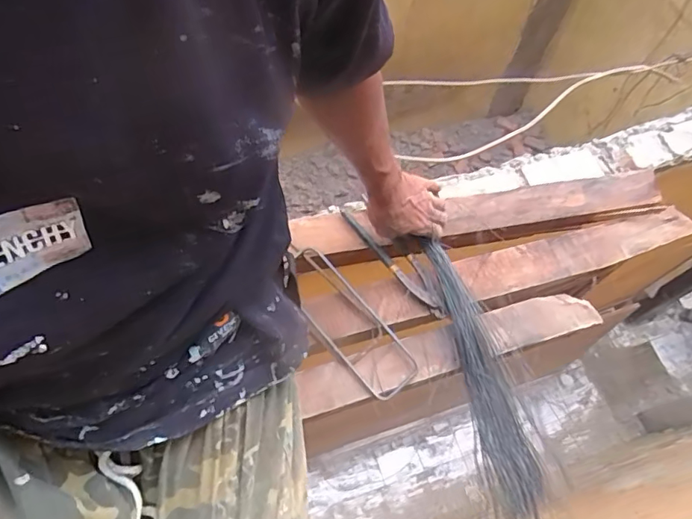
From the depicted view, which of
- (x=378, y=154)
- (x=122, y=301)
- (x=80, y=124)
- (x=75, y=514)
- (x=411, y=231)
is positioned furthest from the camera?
(x=411, y=231)

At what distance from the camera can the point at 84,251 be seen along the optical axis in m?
0.251

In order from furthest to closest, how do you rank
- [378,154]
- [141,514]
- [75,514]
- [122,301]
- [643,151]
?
[643,151] → [378,154] → [141,514] → [75,514] → [122,301]

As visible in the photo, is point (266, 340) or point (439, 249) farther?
point (439, 249)

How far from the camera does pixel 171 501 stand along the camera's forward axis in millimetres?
449

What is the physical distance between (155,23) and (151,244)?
0.122 m

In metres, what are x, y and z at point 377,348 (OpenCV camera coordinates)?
(0.044, 0.123, 0.728)

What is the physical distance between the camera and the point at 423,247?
75.7 centimetres

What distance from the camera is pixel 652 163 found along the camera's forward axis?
123.0 cm

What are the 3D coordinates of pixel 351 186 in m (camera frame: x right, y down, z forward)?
(0.010, -0.112, 0.796)

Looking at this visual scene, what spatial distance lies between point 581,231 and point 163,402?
0.675m

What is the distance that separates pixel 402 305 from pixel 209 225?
1.628 feet

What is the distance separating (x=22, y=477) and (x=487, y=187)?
1.079 metres

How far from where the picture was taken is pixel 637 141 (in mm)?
1276

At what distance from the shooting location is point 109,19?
6.82 inches

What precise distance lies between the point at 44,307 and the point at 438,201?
0.573m

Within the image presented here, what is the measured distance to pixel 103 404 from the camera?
0.399 metres

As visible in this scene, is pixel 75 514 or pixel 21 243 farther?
pixel 75 514

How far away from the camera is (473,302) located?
2.381ft

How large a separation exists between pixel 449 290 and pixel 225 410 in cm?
39.2

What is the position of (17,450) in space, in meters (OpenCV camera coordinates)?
(-0.239, 0.139, 0.382)

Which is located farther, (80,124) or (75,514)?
(75,514)

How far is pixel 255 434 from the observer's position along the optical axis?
0.460m
